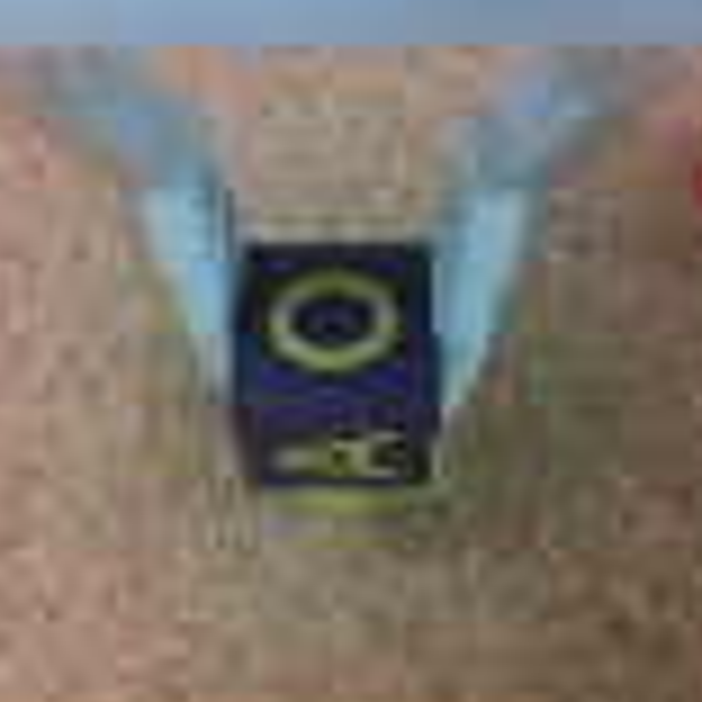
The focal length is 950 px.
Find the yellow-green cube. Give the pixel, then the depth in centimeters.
(373, 463), 20 cm
